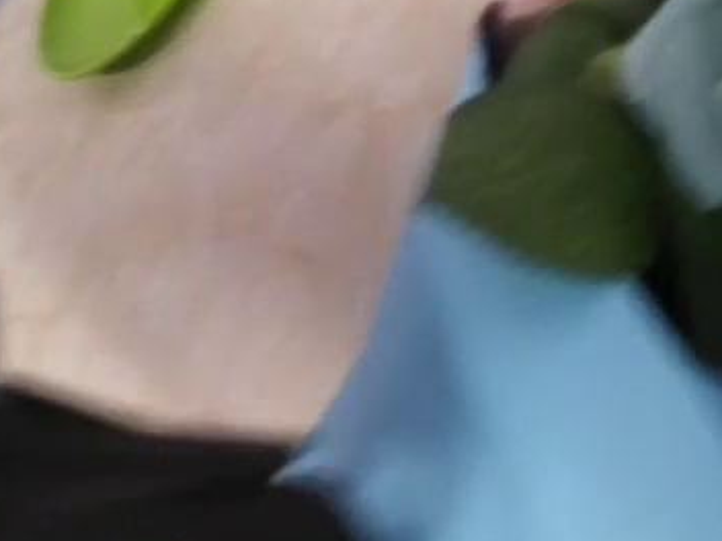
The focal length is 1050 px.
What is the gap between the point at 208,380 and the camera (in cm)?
36.6

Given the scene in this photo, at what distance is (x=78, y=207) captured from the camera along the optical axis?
0.48 m

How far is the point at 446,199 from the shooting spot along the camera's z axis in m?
0.17

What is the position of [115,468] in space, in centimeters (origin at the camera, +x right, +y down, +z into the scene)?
(-3.7, 3.0, 15.3)

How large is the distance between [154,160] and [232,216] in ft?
0.24

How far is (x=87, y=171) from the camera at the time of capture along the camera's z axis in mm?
486

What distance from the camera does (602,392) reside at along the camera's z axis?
147mm

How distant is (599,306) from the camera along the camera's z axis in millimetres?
157

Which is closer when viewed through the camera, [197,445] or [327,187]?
[197,445]

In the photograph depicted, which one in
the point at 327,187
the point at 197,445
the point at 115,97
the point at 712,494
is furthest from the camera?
the point at 115,97

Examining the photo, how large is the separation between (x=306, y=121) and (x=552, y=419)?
0.828ft

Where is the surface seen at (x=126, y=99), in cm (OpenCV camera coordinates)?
(-11.2, -8.2, 48.8)

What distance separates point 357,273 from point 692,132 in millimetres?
177

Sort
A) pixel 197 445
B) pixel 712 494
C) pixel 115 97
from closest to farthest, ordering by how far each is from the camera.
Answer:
pixel 712 494 → pixel 197 445 → pixel 115 97

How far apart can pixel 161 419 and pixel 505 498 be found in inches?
9.50

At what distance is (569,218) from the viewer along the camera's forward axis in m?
0.16

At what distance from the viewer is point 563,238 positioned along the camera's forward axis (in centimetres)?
16.3

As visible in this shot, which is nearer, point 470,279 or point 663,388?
point 663,388

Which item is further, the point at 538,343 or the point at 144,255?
the point at 144,255

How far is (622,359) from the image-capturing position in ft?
0.48

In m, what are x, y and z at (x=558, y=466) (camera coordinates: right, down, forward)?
(0.028, 0.028, 0.146)

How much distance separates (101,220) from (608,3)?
0.31 metres

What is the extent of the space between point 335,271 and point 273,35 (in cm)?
12.8
